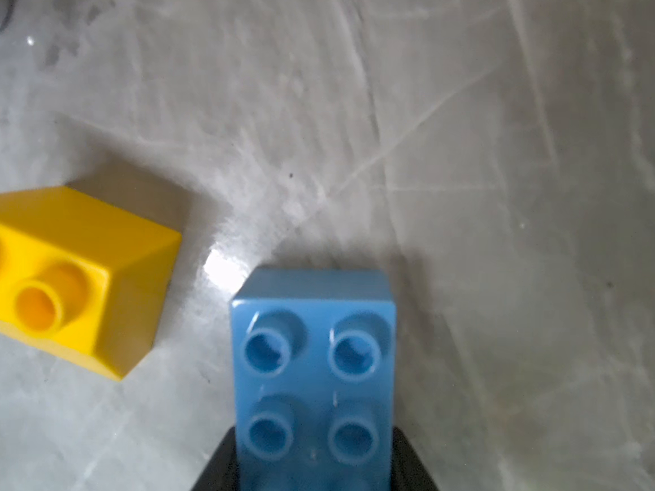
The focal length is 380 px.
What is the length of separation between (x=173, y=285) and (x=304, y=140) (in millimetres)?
46

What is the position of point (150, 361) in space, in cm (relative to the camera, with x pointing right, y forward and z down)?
(-4.6, 9.8, 2.8)

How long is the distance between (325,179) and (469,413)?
6.4 centimetres

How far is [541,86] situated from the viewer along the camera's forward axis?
8.0 centimetres

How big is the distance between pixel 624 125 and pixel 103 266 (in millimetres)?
105

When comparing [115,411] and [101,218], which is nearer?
[101,218]

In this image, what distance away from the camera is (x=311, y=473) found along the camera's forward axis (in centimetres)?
7.8

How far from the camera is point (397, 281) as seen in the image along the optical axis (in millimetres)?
91

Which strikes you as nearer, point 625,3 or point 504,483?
point 625,3

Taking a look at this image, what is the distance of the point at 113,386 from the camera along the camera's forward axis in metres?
0.101

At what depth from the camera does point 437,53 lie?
0.079 m

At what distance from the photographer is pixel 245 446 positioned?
0.255ft

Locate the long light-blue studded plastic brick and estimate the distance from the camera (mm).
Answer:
(313,363), 74 mm

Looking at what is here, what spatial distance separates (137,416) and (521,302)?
0.101 m

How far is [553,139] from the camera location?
8.2 centimetres

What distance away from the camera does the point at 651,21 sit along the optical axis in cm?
7.6

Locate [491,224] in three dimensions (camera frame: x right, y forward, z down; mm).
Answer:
(36, 87, -5)

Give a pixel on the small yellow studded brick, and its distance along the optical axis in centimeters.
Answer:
[55, 276], 6.2 centimeters
